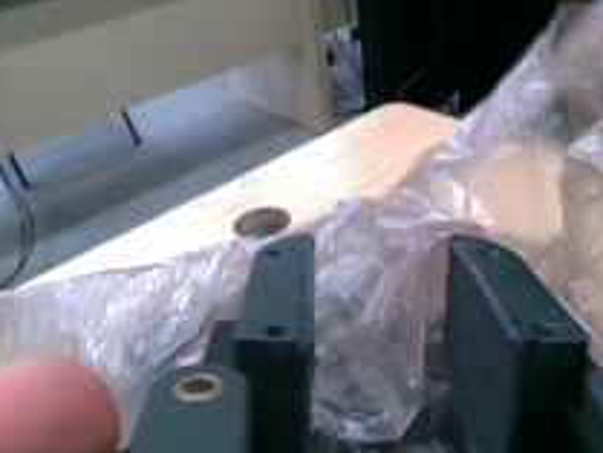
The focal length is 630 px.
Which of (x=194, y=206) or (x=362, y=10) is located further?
(x=362, y=10)

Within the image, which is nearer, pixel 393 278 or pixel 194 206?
pixel 393 278

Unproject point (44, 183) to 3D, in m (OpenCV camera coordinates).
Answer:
(-0.857, -0.143, 2.137)

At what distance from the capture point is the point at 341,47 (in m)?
2.556

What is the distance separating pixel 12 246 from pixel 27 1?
0.675 meters

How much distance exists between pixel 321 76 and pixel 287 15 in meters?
0.245

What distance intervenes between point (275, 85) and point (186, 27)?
61.8 cm

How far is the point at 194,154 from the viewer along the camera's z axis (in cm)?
217.4

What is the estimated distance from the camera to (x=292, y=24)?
1997 mm

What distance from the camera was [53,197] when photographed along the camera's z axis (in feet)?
6.683

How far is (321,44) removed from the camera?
6.758ft

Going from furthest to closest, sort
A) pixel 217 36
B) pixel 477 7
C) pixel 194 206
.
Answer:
pixel 217 36
pixel 477 7
pixel 194 206

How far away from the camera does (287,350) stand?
2.92 inches

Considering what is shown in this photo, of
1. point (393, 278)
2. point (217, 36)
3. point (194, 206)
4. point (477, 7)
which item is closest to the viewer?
point (393, 278)

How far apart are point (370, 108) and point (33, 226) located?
41.08 inches

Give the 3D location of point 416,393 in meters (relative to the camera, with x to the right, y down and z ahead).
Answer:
(0.021, 0.030, 0.110)

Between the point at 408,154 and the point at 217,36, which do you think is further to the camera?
the point at 217,36

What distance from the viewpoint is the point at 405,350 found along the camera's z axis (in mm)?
115

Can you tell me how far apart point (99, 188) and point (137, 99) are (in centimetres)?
42.7

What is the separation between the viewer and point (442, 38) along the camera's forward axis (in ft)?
5.403

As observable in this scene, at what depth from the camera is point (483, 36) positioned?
1531 mm

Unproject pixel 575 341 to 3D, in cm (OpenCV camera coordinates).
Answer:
(3.2, 1.3, 7.1)

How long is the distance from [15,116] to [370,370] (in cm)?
161.9
